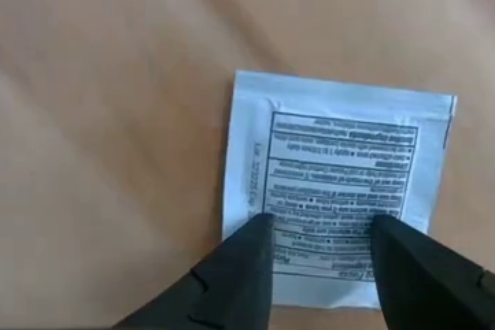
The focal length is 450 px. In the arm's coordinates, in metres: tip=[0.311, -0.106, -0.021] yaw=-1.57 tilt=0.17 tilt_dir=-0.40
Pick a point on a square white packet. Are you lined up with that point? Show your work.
Square white packet: at (335, 182)
Spot straight below the gripper: (328, 230)
Gap right in the image ≈ 0.001 m
Gap up in the image ≈ 0.012 m
Image right, in the arm's axes = (cos(yaw), sin(yaw)) = (cos(-1.57), sin(-1.57)) = (0.001, -1.000)
Image up, in the arm's axes = (-sin(yaw), cos(yaw)) = (1.000, 0.001)
Move = gap right × image right + gap up × image up = 0.001 × (0.001, -1.000) + 0.012 × (1.000, 0.001) = (0.012, -0.001) m
Goal = tip + move = (0.311, -0.106) + (0.012, -0.001) = (0.323, -0.107) m
Distance to move = √(0.012² + (-0.001)²) = 0.012 m
Lined up (within 0.02 m)? 0.012 < 0.02, so yes
